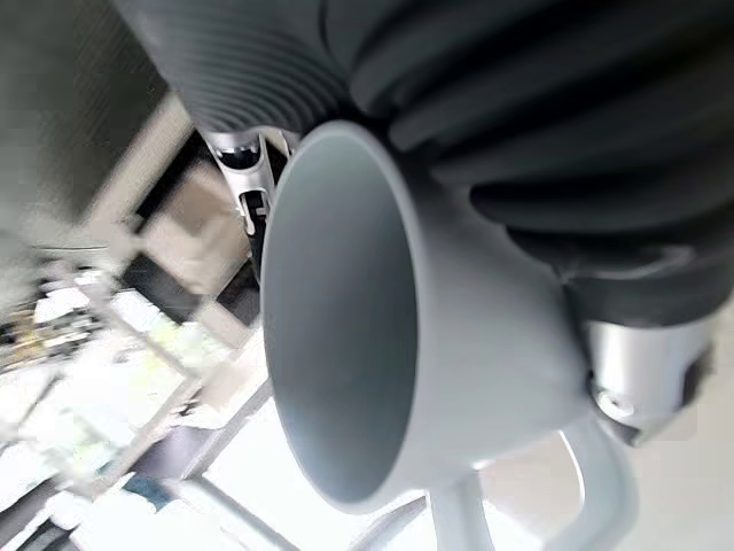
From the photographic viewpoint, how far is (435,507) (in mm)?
87

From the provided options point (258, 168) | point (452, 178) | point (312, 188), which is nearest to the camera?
point (452, 178)

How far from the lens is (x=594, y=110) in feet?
0.149

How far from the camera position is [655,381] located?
0.072 m

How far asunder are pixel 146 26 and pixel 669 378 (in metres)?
0.119

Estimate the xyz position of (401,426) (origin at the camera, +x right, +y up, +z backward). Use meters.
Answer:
(0.008, -0.038, -0.104)

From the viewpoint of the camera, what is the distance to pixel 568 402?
0.268ft

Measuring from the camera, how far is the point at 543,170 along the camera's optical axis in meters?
0.053

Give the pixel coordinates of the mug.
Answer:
(345,323)

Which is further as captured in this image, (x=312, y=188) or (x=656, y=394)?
(x=312, y=188)

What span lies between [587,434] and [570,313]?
1.62 inches

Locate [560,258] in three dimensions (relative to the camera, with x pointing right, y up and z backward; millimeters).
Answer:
(32, 6, -60)

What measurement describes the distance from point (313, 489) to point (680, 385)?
8.8cm

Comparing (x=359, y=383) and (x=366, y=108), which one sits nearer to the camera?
(x=366, y=108)

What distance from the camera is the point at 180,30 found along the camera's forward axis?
60mm

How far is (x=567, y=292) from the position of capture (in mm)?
71

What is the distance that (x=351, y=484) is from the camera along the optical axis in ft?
0.296
